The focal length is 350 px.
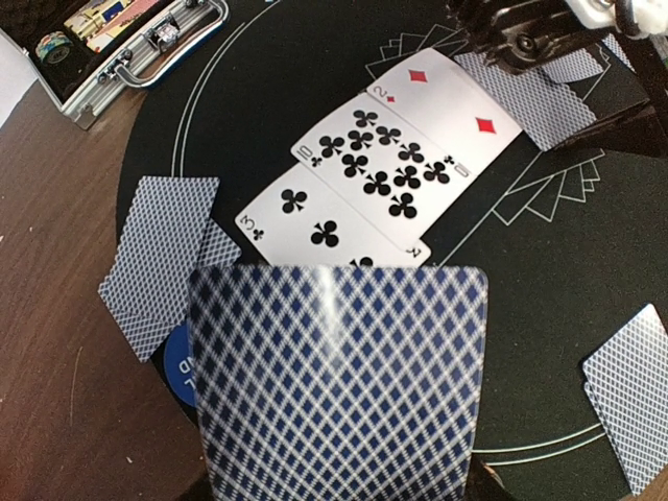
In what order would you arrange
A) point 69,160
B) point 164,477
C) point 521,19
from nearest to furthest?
1. point 521,19
2. point 164,477
3. point 69,160

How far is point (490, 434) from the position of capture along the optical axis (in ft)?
0.463

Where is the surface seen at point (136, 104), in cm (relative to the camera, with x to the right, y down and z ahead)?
(-16.2, -12.2, 22.4)

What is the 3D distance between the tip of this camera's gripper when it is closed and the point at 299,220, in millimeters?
114

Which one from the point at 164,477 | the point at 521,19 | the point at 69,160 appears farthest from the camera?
the point at 69,160

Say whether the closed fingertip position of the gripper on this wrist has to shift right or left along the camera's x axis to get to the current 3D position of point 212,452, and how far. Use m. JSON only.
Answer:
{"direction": "left", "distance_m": 0.026}

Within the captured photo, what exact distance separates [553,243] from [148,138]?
260 millimetres

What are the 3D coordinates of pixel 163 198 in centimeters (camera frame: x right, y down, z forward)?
(-10.9, -3.7, 19.1)

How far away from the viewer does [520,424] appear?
141 mm

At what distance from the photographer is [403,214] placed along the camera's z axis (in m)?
0.171

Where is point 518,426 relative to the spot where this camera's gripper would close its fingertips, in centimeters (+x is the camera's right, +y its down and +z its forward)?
(8.2, 2.5, 4.7)

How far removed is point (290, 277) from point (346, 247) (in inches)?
4.51

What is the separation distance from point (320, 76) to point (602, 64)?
8.46 inches

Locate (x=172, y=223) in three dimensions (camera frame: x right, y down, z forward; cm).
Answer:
(-9.8, -2.1, 18.6)

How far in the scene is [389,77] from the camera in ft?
0.638

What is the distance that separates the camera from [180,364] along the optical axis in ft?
0.532

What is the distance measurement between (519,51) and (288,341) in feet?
0.282

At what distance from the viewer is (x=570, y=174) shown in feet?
0.556

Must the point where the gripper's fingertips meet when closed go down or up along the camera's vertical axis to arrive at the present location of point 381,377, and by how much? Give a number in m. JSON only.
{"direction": "up", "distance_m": 0.033}

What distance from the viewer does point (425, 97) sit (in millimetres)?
188

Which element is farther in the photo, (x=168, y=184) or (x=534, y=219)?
(x=168, y=184)

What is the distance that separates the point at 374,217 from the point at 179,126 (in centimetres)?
14.7

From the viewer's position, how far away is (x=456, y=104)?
18.5 centimetres

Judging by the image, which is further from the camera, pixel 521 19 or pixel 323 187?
pixel 323 187

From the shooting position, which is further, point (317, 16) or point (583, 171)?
point (317, 16)

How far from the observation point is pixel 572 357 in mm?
145

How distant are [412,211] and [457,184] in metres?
0.029
